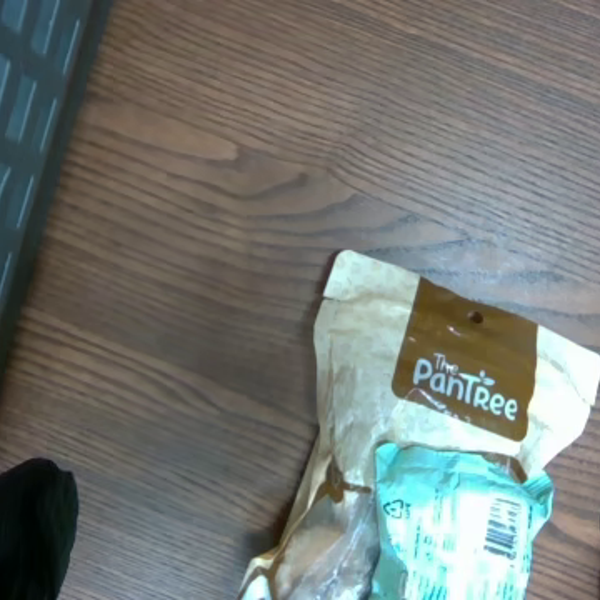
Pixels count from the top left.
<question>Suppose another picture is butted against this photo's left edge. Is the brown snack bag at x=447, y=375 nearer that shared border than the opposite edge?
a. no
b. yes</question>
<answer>a</answer>
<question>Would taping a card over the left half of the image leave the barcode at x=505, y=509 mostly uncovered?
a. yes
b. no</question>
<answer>a</answer>
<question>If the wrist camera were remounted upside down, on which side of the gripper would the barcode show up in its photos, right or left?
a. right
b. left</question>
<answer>b</answer>
